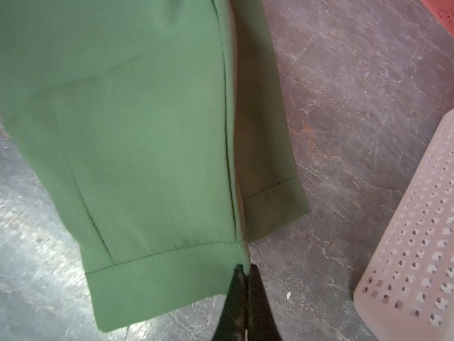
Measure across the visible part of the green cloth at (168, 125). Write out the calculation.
Actual size ≈ 22.8 cm
Edges: (31, 165), (280, 93)
Size in pixels = sqrt((280 - 31)^2 + (165 - 93)^2) = 259 px
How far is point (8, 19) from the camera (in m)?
0.154
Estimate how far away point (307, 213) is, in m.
0.210
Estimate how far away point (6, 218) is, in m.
0.151
